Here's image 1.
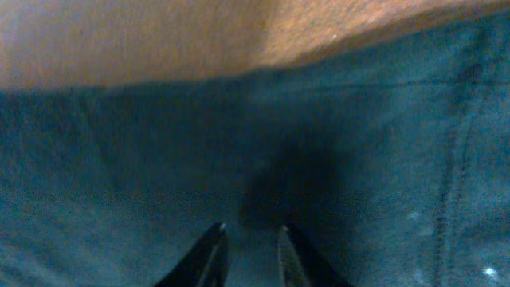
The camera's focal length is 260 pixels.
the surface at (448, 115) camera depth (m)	0.075
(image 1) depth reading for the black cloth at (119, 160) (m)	0.129
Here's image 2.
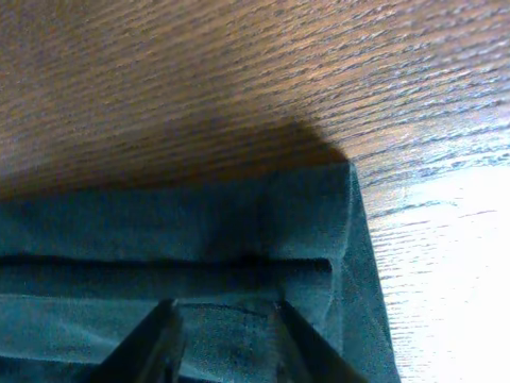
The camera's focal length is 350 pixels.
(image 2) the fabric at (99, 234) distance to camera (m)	0.114
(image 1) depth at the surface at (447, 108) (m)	0.075
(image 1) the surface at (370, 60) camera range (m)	0.081
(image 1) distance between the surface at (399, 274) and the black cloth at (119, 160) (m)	0.128
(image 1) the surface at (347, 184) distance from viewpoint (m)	0.088
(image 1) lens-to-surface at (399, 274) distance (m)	0.085
